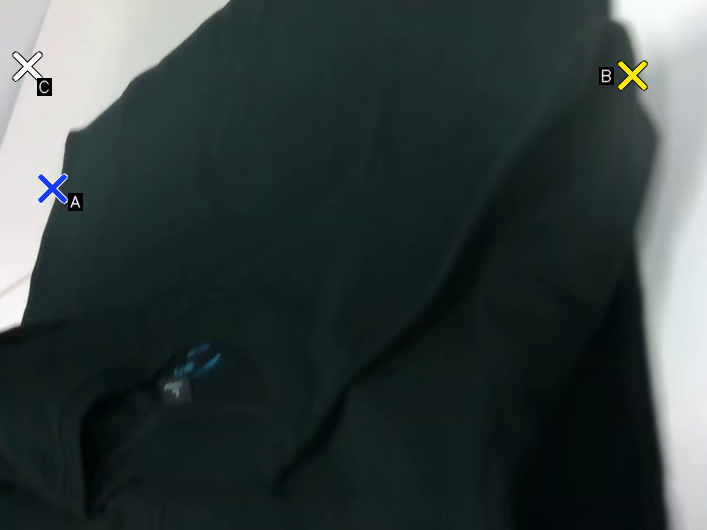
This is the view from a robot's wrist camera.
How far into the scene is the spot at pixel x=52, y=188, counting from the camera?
668 millimetres
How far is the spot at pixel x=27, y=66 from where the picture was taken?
952 millimetres
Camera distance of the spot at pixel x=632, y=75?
242 millimetres
